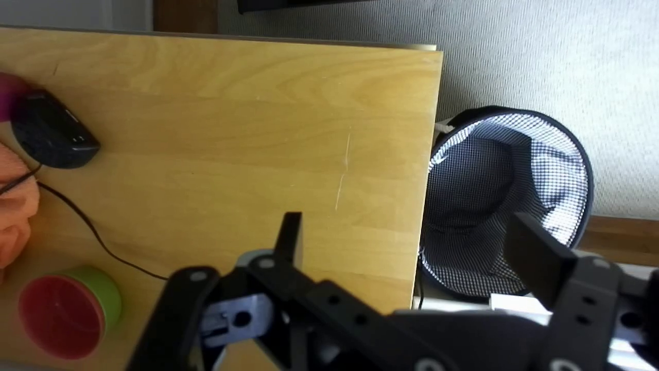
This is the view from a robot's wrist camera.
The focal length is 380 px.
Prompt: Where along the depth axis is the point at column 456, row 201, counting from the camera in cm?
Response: I'd say 88.3 centimeters.

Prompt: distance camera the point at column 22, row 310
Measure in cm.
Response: Somewhere near 37.9 centimeters.

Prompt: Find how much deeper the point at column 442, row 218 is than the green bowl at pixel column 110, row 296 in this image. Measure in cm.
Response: Just about 50.6 centimeters.

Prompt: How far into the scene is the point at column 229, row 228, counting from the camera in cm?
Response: It's 38.1 centimeters away.

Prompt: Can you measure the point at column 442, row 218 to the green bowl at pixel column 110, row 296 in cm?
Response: Roughly 70.6 centimeters in a straight line.

